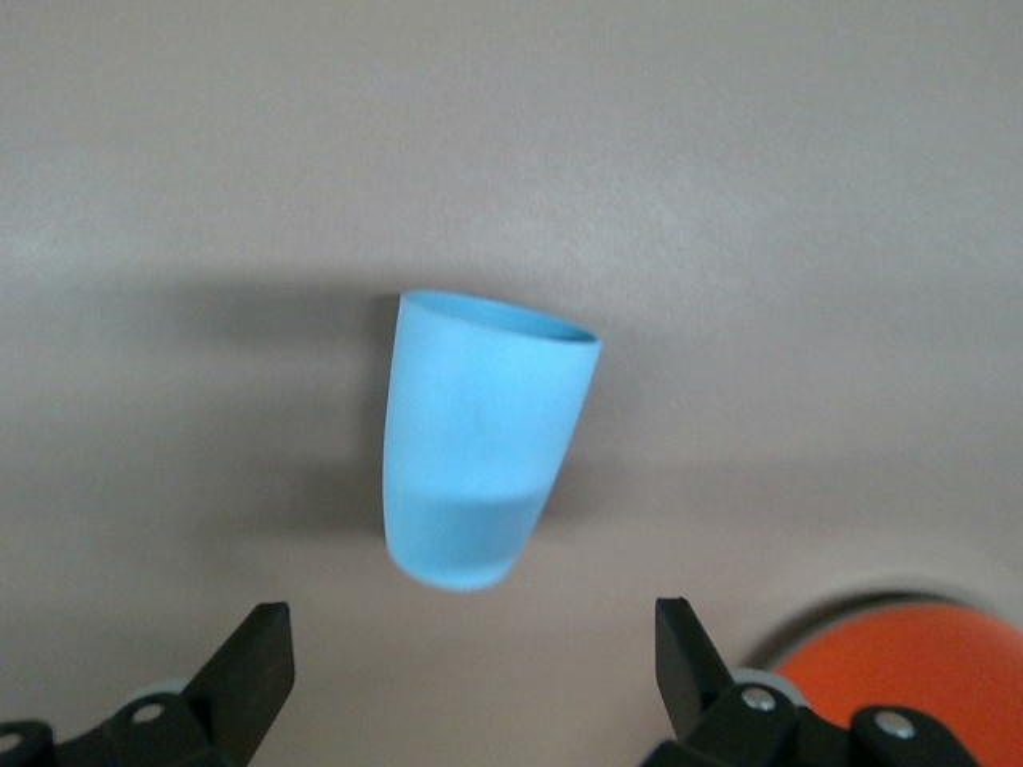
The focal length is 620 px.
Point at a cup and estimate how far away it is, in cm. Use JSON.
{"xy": [491, 376], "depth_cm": 21.4}
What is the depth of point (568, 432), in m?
0.241
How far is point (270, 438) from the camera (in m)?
0.270
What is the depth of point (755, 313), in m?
0.273
